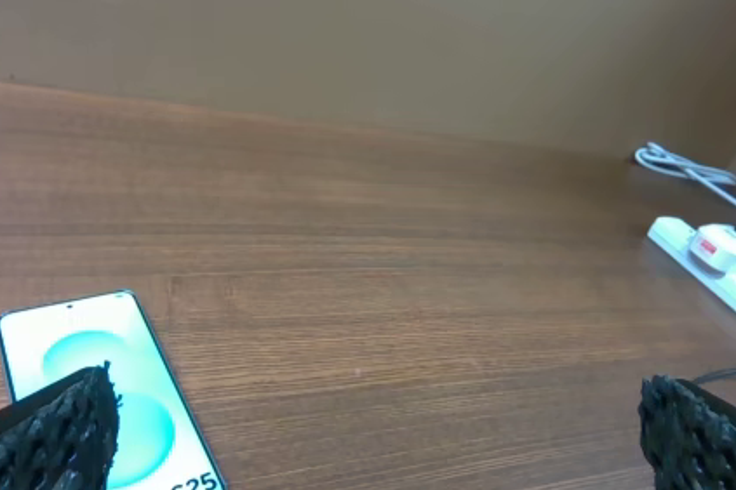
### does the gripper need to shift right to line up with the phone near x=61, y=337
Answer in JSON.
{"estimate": false}

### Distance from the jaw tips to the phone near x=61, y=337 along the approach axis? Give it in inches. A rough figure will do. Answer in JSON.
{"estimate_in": 6}

